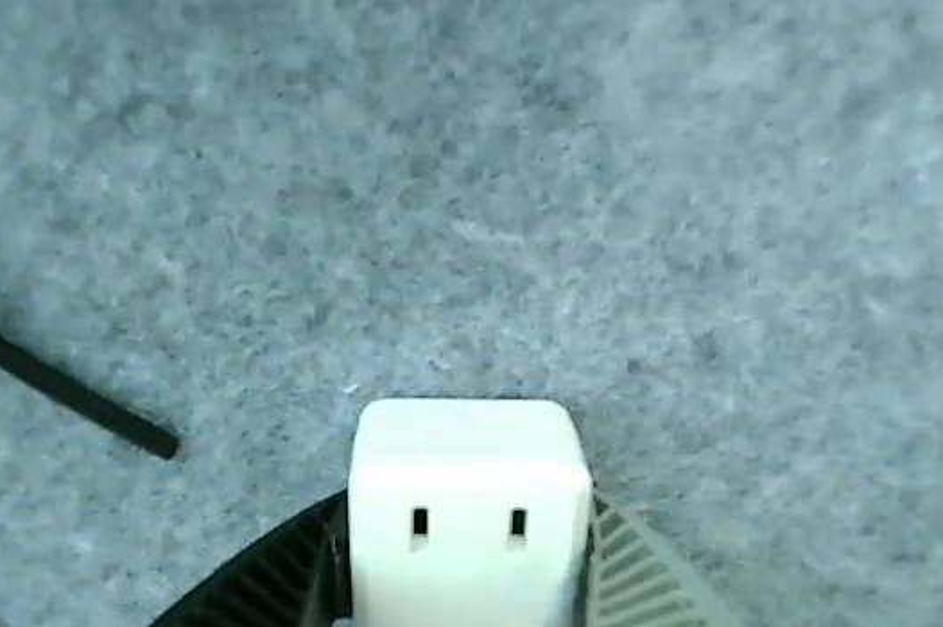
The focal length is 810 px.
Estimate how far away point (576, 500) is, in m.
0.107
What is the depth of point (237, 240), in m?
0.109
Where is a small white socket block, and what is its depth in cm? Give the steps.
Pixel: (472, 491)
Edge pixels: (352, 578), (570, 578)
Span in the image = 570 - 352 = 218 px
Physical span: about 3.1 cm
Depth = focal length * physical span / span in the image = 810 * 3.1 / 218 = 11.5 cm
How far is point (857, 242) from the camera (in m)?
0.108
